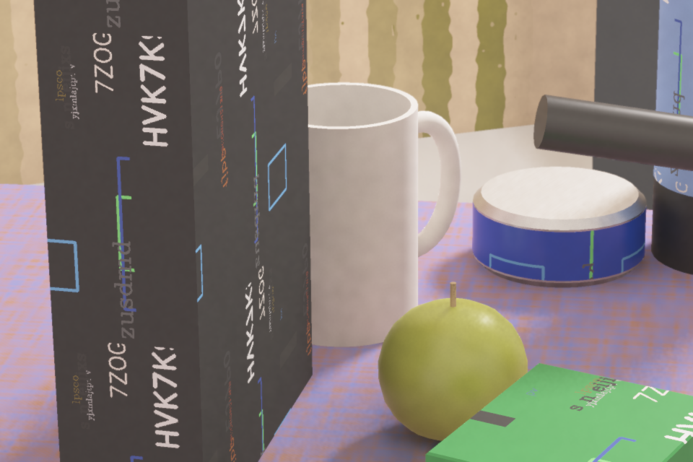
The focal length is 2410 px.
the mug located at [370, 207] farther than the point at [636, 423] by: 8.3 in
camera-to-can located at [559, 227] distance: 45.1 in
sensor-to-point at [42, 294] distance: 45.6 in
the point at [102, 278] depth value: 34.9 in
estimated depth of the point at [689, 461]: 33.8 in
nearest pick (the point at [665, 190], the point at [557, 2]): the point at [665, 190]
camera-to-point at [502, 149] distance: 159.9 in
